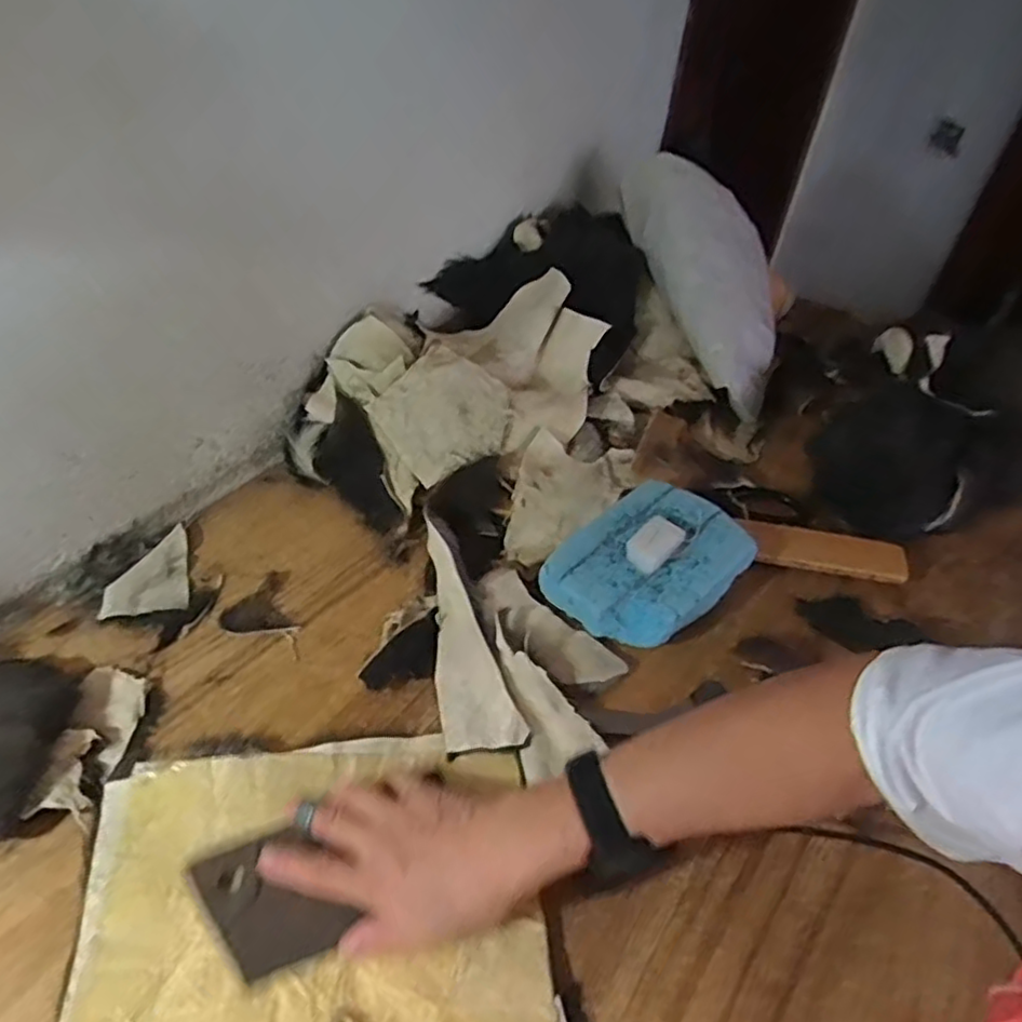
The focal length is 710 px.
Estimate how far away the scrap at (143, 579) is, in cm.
66.2
